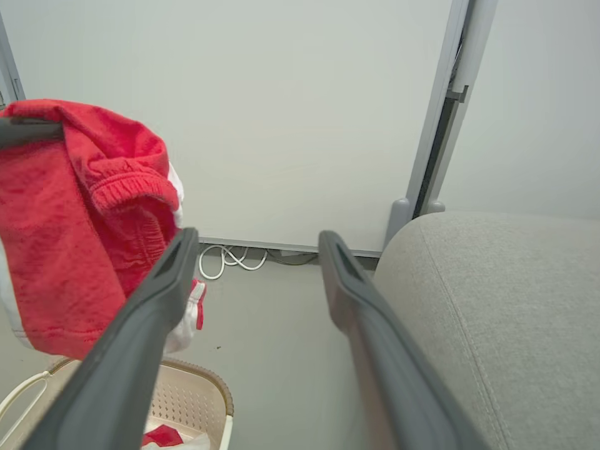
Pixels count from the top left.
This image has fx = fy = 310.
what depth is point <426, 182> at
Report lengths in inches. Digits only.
29.8

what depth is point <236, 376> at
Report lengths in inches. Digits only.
23.0

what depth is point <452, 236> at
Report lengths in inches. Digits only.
16.9

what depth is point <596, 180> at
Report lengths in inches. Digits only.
28.1

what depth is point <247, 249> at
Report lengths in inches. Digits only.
37.0

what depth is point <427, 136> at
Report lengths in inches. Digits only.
27.2

